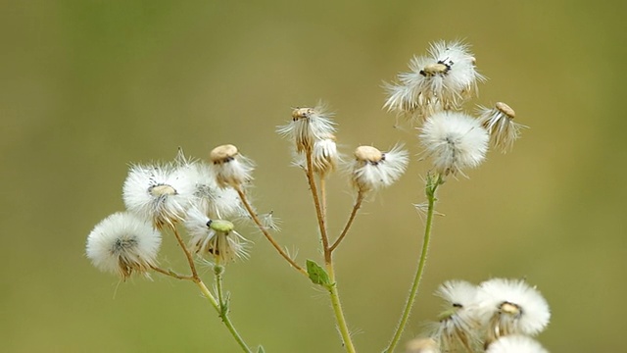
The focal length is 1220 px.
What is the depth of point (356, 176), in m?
0.22
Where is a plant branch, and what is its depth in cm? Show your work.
Location: (349, 221)
Opposite edges: (332, 251), (362, 192)
Apparent span = √((362 − 332)² + (251 − 192)²) = 66 px
True span ≈ 1.2 cm
Depth = focal length × true span / apparent span = 1220 × 1.2 / 66 = 22.2 cm
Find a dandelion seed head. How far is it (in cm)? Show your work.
Location: (123, 245)
Opposite edges: (87, 244), (160, 245)
Apparent span = √((160 − 87)² + (245 − 244)²) = 73 px
True span ≈ 1.4 cm
Depth = focal length × true span / apparent span = 1220 × 1.4 / 73 = 23.4 cm
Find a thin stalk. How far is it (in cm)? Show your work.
Location: (317, 207)
Opposite edges: (307, 149), (329, 263)
Apparent span = √((329 − 307)² + (263 − 149)²) = 116 px
True span ≈ 2.1 cm
Depth = focal length × true span / apparent span = 1220 × 2.1 / 116 = 22.1 cm
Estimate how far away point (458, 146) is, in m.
0.22
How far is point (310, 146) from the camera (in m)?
0.22
